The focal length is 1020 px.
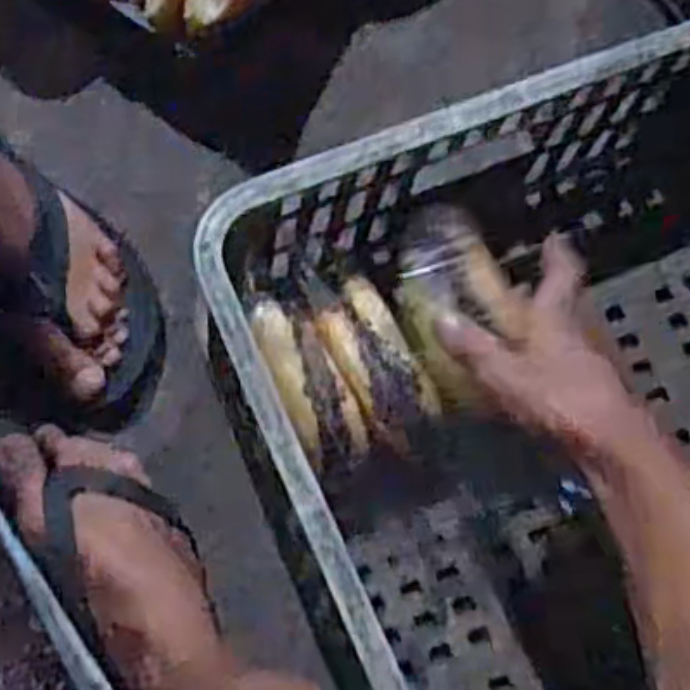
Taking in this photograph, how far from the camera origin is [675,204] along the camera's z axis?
773 millimetres

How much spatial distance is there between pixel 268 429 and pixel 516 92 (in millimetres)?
258

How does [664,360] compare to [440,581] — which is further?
[664,360]

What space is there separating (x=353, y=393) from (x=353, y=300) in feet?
0.197

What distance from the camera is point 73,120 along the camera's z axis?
0.705m

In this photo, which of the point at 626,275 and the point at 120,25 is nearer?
the point at 120,25

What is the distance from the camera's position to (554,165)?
2.444 feet

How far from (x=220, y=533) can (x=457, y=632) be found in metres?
0.161

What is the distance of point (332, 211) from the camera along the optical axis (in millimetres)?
648

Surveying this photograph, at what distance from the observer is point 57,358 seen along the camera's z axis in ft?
2.090

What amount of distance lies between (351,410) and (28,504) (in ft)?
0.648

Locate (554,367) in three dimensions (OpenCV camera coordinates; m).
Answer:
(0.100, 0.010, 0.521)

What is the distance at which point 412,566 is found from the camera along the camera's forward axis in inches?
26.30

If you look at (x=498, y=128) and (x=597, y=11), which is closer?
(x=498, y=128)

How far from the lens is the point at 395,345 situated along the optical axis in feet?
2.066

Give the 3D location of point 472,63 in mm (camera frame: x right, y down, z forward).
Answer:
(97, -221, 815)

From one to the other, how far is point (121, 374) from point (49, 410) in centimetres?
5.8

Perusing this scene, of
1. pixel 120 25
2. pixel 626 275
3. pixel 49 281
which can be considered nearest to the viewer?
pixel 49 281

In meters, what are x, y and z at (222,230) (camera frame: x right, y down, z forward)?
(-0.070, -0.064, 0.568)

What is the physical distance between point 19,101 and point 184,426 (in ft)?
0.838

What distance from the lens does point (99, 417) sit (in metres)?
0.655

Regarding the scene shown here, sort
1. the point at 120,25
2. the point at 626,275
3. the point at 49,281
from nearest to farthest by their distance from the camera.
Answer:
the point at 49,281 < the point at 120,25 < the point at 626,275

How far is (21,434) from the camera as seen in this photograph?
60.0cm
